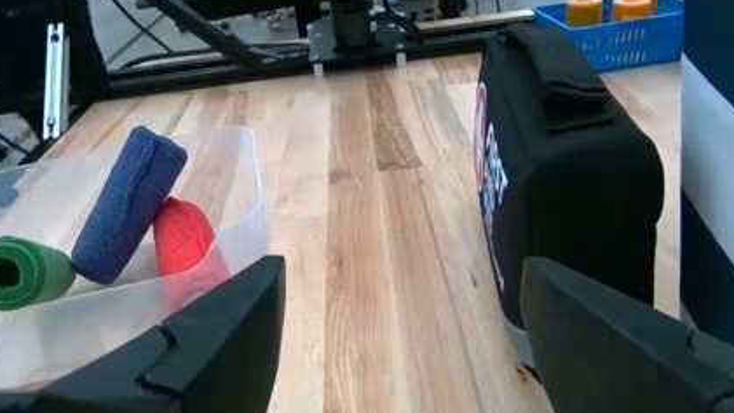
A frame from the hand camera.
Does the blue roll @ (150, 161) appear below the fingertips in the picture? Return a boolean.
False.
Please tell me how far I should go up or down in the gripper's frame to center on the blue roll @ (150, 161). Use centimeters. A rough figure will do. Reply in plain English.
The up/down move of the end effector in its own frame that lines it up with the blue roll @ (150, 161) is 6 centimeters down.
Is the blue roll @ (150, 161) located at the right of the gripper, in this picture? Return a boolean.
False
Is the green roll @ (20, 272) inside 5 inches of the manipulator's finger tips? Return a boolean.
False
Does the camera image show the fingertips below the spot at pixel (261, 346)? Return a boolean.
False.
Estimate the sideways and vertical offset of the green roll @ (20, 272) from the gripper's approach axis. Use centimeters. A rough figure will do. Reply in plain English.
In the gripper frame, pointing the fingers straight at the green roll @ (20, 272) calls for a shift of 19 centimeters to the left and 9 centimeters down.
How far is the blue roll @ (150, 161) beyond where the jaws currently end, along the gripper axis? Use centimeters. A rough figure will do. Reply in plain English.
For the fingertips to be even with the blue roll @ (150, 161), the arm must advance 26 centimeters.
